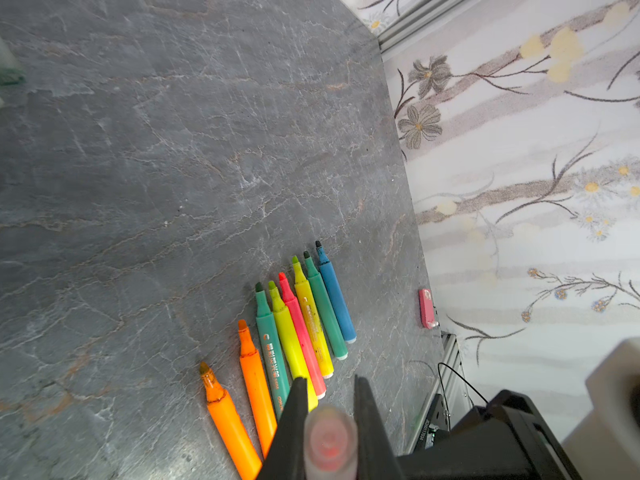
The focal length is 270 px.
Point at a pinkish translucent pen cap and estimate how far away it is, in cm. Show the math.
Pixel: (329, 425)
Edges: (304, 442), (357, 442)
Apparent span = 357 - 304 = 53 px
Real span: about 1.3 cm
Distance = focal length * real span / apparent span = 270 * 1.3 / 53 = 6.6 cm
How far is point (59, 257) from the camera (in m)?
0.140
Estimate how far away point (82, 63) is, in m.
0.161
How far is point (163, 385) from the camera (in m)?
0.168
